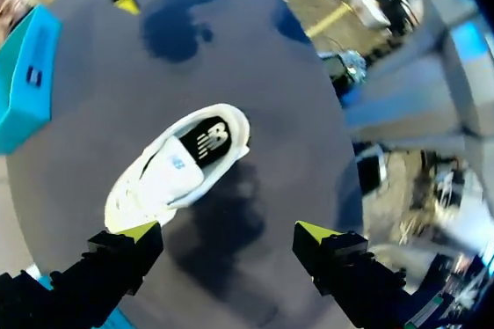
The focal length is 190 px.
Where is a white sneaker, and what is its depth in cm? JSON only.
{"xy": [184, 162], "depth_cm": 21.8}
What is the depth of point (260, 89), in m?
0.327
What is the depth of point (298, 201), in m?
0.325
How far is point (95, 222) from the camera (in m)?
0.292
